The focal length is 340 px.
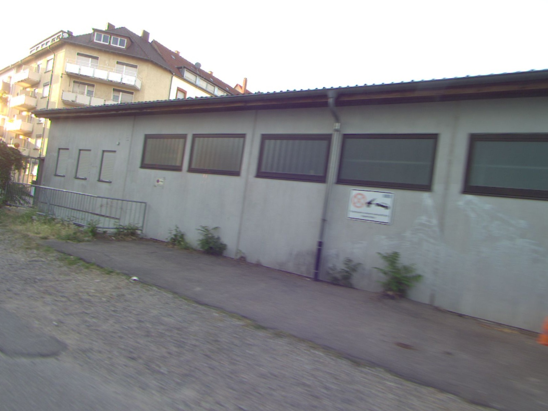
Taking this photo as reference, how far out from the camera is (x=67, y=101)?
115 ft

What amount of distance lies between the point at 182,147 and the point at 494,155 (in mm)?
7882

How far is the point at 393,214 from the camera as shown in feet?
20.8

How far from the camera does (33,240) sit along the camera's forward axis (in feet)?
24.9

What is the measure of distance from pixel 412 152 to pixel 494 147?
4.32ft

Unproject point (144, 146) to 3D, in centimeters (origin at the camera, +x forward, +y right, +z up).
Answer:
(1076, -400, 177)

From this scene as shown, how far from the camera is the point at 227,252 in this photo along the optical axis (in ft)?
27.8

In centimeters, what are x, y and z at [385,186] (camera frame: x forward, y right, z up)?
(649, 217, 35)

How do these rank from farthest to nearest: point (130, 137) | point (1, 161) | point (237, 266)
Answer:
point (1, 161) > point (130, 137) > point (237, 266)

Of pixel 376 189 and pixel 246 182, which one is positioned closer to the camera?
pixel 376 189

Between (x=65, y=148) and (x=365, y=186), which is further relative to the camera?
(x=65, y=148)

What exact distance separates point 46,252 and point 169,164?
411cm

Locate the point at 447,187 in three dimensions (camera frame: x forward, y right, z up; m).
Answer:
(5.87, 3.07, 0.31)

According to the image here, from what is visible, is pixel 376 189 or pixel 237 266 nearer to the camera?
pixel 376 189

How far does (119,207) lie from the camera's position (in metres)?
11.0

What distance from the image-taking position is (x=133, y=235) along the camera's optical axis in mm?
9750

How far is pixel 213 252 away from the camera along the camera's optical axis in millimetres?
8571

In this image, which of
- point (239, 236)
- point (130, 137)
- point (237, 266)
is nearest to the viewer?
point (237, 266)

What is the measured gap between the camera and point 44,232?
8.14 metres

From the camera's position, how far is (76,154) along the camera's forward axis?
12.8m

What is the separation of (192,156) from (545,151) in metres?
7.85

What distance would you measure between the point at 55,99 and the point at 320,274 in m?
39.6

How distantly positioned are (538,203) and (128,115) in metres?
11.1
